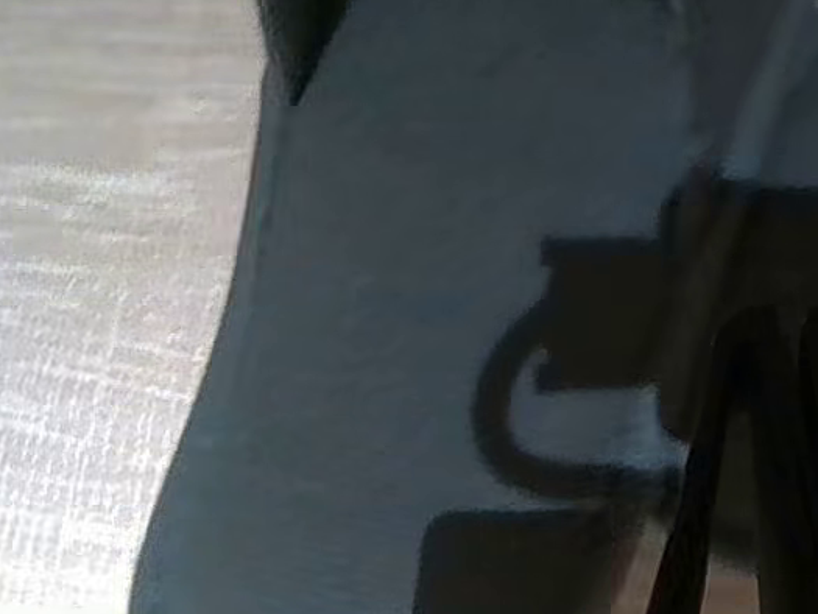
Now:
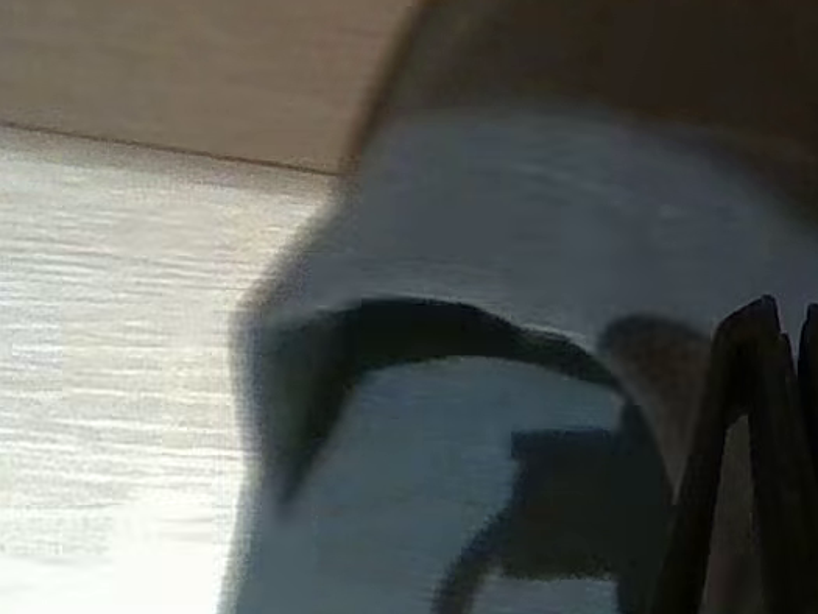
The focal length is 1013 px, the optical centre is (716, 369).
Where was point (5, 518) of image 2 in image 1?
[41, 127]
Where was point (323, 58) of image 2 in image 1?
out of view
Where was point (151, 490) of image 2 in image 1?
[175, 99]
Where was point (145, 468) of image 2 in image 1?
[166, 79]
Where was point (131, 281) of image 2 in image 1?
out of view
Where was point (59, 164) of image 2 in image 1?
out of view
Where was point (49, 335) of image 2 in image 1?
out of view
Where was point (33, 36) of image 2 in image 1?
out of view
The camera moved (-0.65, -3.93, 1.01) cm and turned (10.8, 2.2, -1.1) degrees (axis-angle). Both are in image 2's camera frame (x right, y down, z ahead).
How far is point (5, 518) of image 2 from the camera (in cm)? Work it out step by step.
In image 1: (41, 127)
Lens distortion: too large to triangulate
Estimated depth ≈ 18.1 cm
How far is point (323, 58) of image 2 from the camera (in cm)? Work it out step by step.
In image 1: out of view, so can't triangulate
Estimated depth ≈ 21.4 cm
